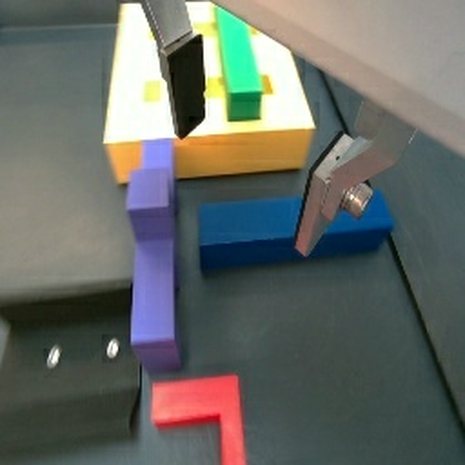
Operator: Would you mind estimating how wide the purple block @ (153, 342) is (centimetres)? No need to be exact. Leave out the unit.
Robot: 3
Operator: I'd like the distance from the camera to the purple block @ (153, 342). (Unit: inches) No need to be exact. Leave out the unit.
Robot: 8
